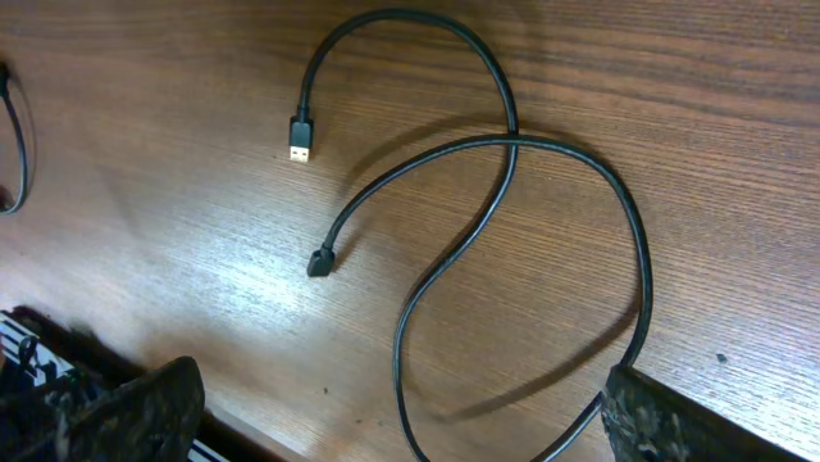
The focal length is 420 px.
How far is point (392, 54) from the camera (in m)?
0.25
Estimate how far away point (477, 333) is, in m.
0.25
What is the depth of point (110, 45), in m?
0.37
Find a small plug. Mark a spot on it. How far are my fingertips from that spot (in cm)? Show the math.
Where the fingertips would meet: pixel (405, 382), depth: about 9.5 cm
Small plug: pixel (300, 126), depth: about 27.5 cm
Forward = object depth - fingertip depth = 27.5 - 9.5 = 18.0 cm
Right of the fingertips: about -7.0 cm
Down from the fingertips: about -10.3 cm
Straight-line distance = sqrt(forward^2 + right^2 + down^2) = sqrt(18.0^2 + (-7.0)^2 + (-10.3)^2) = 21.9 cm
